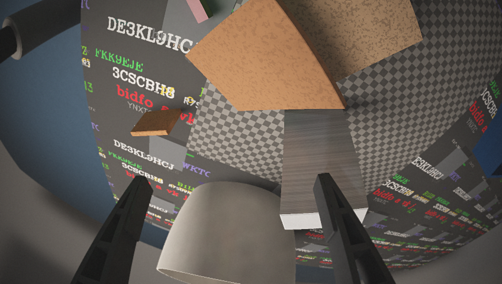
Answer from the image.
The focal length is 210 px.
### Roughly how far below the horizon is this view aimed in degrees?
45 degrees.

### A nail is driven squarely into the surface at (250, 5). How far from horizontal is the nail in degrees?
54 degrees.

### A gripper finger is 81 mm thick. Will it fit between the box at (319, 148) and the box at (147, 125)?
Yes.

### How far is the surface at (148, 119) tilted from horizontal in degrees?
90 degrees.

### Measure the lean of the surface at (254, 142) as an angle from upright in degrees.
90 degrees.

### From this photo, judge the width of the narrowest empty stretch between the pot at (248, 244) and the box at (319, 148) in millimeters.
136 mm.

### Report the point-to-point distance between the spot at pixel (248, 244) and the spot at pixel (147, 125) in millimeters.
209 mm.

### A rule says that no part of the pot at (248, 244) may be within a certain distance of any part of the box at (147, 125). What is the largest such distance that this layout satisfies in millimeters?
140 mm.

